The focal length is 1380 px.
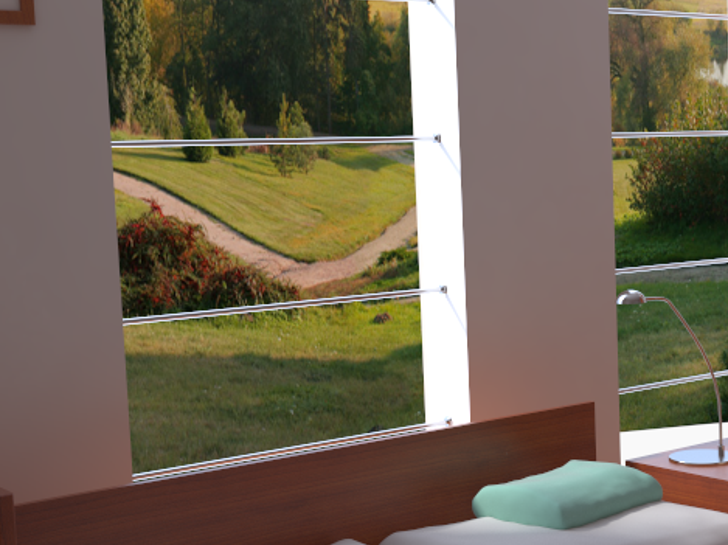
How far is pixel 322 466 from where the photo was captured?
9.38 feet

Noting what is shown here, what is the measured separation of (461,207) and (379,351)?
2304mm

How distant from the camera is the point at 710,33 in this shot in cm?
591

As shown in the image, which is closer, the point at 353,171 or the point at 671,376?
the point at 353,171

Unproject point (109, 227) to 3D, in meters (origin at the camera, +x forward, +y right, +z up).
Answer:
(2.86, -0.51, 0.09)

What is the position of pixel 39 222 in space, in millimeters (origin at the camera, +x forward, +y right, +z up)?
(2777, -636, 97)

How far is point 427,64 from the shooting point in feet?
11.2

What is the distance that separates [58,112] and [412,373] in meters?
3.07

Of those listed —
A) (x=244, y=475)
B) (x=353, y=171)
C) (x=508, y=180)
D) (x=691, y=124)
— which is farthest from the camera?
(x=691, y=124)

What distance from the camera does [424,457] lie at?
3003 millimetres

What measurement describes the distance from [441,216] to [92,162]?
95 cm

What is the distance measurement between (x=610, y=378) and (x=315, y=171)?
2110mm

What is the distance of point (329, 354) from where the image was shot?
5.52 m

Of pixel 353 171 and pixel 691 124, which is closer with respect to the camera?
pixel 353 171

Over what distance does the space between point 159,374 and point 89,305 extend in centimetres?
240

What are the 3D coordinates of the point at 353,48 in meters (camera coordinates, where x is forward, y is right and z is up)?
(5.50, -0.04, 0.88)

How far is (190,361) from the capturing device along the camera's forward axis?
17.3 ft

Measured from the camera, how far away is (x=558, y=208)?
353cm

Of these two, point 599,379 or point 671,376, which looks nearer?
point 599,379

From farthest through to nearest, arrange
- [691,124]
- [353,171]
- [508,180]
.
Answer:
[691,124] > [353,171] > [508,180]

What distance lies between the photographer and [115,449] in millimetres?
2878

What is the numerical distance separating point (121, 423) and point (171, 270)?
2.37m

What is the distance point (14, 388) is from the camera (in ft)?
9.05
